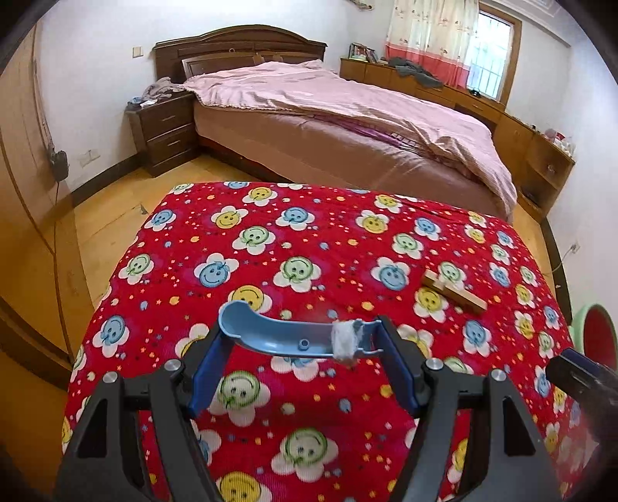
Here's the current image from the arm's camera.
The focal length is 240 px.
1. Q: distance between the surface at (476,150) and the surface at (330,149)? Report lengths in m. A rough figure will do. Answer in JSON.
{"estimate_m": 0.58}
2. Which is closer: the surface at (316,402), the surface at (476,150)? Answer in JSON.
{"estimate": "surface at (316,402)"}
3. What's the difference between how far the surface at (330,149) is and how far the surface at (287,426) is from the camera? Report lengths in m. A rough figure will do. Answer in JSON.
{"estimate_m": 0.78}
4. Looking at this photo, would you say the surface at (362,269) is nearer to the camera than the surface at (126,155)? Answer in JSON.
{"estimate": true}
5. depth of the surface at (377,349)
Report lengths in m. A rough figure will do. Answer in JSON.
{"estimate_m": 0.10}
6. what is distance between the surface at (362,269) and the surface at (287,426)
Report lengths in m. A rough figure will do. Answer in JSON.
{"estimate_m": 0.15}
